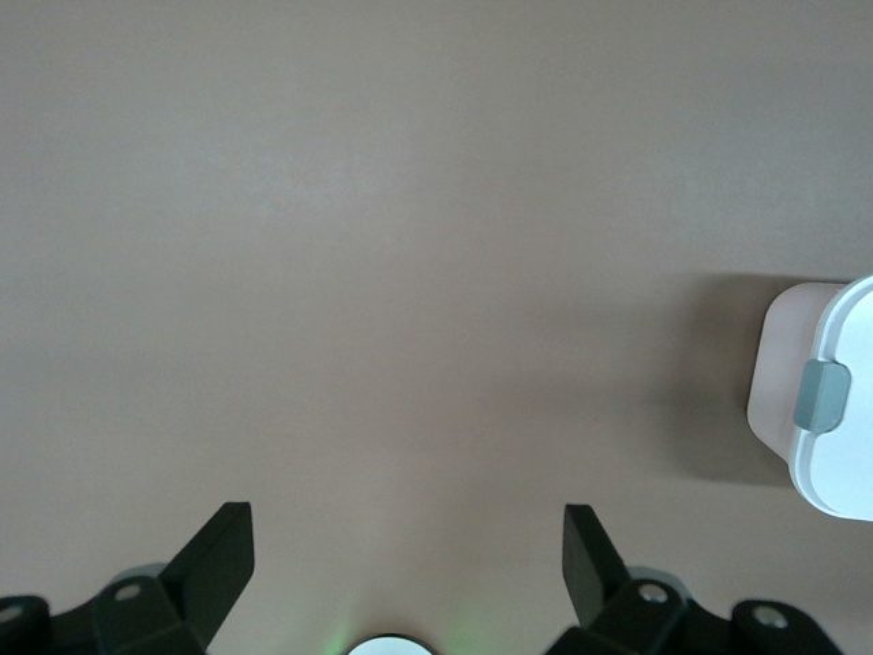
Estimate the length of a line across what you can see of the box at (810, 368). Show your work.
Actual size ≈ 22.6 cm
Edges: (810, 283), (810, 502)
Size in pixels = 502 - 283 = 219 px
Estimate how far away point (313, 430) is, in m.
0.664
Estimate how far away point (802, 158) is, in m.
0.589
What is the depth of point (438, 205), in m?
0.611
